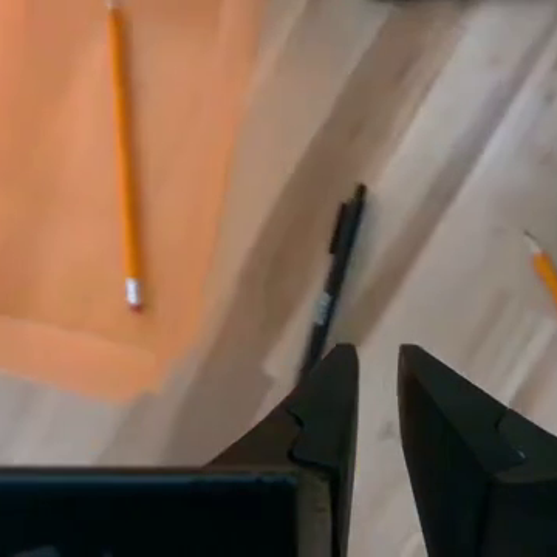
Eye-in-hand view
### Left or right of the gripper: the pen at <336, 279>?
Left

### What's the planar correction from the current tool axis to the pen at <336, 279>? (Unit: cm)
Left by 1.2 centimeters and down by 4.2 centimeters

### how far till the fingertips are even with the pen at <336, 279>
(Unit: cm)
Roughly 17.8 centimeters

